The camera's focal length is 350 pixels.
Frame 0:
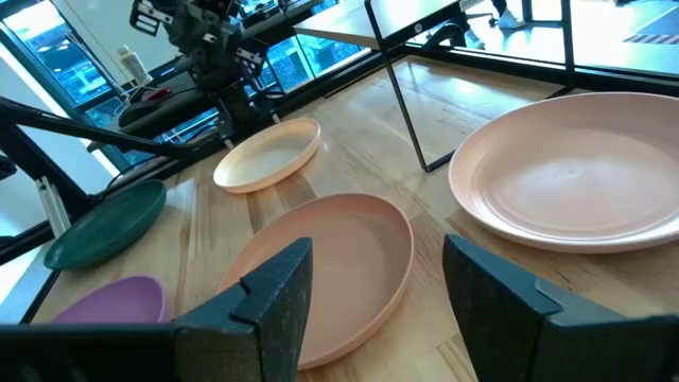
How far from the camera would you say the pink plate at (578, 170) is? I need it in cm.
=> About 29.3cm.
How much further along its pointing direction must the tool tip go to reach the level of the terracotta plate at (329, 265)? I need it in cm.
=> About 17.8cm.
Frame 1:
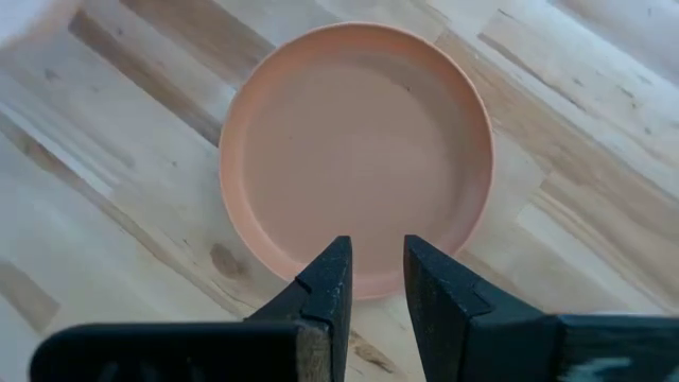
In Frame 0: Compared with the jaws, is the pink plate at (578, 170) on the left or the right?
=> Right.
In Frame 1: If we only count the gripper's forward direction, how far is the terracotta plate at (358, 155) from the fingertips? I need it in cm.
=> About 14.8cm.
